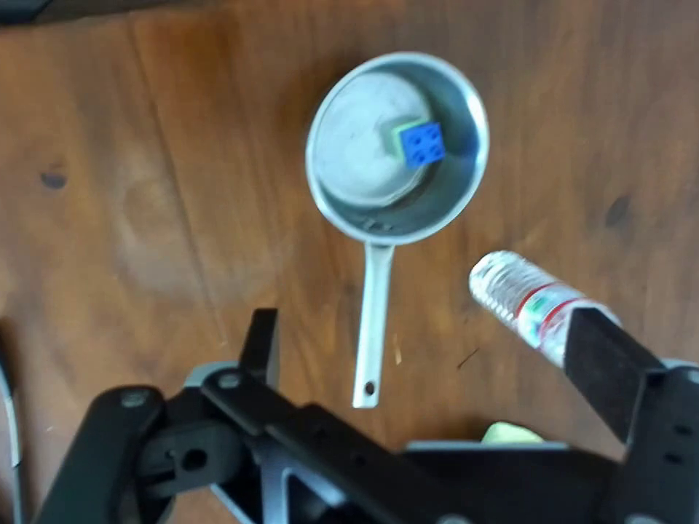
Locate a blue block with one point.
(422, 144)
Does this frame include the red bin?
no
Point to the saucepan.
(373, 217)
